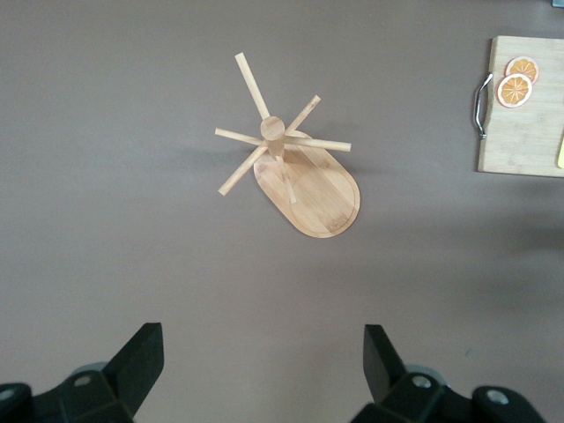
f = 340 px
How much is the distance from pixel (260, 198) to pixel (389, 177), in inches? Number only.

9.5

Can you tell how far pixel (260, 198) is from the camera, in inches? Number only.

24.9

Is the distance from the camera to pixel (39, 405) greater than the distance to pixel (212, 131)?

no

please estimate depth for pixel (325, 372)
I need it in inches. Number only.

26.2

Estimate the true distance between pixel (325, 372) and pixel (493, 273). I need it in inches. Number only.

14.8

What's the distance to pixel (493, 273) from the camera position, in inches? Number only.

25.6

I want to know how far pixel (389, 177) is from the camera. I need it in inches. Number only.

24.9

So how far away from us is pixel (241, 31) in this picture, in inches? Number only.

23.9

